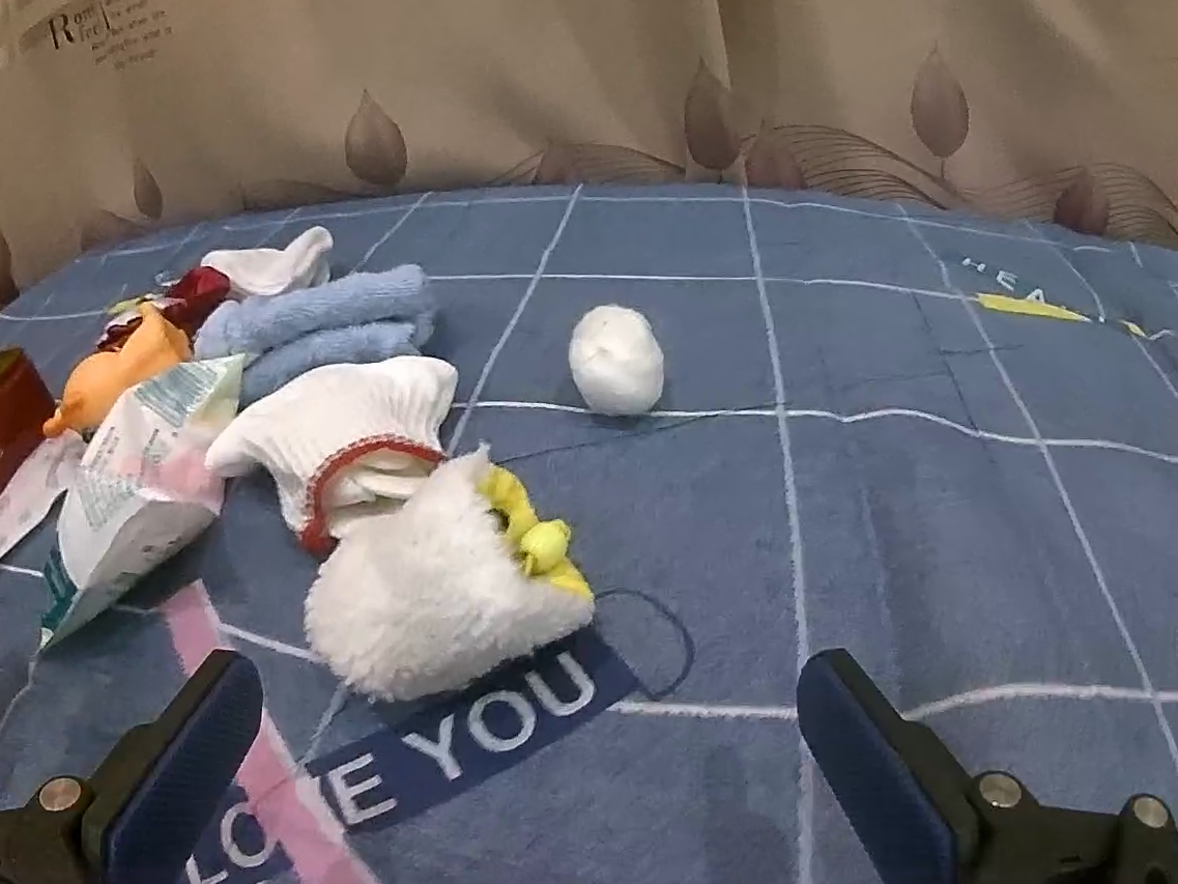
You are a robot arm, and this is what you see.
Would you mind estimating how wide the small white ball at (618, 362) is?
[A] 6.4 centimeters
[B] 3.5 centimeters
[B] 3.5 centimeters
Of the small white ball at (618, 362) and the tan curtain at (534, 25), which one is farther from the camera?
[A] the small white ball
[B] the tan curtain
[B] the tan curtain
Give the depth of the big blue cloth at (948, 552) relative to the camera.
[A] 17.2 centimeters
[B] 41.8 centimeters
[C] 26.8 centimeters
[A] 17.2 centimeters
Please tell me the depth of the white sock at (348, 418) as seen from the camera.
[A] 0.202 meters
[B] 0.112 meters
[A] 0.202 meters
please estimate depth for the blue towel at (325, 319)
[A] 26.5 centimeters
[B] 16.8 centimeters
[A] 26.5 centimeters
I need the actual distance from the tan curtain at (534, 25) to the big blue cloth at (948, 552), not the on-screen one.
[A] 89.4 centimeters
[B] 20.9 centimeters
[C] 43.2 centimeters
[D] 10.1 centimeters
[C] 43.2 centimeters
